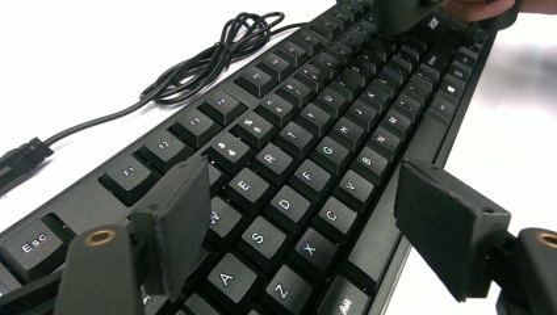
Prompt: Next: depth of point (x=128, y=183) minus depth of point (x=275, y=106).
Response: around -39 millimeters

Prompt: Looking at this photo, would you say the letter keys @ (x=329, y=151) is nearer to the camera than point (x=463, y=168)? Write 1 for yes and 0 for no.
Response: 1

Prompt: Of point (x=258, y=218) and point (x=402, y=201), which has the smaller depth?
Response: point (x=402, y=201)

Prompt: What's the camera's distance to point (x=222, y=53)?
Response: around 188 millimeters

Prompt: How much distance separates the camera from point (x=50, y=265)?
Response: around 96 millimeters

